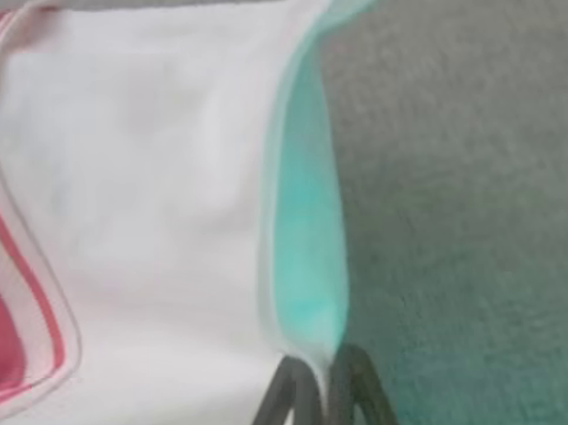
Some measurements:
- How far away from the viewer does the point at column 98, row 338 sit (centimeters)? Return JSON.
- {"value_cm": 13.5}
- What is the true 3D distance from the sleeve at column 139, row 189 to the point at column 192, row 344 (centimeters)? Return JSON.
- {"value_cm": 3.5}
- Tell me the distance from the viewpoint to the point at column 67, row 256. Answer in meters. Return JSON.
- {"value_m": 0.138}
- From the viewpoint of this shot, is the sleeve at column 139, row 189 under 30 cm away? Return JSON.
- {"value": true}
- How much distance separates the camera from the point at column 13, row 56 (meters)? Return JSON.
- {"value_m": 0.157}
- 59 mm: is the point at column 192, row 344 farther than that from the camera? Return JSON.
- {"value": true}
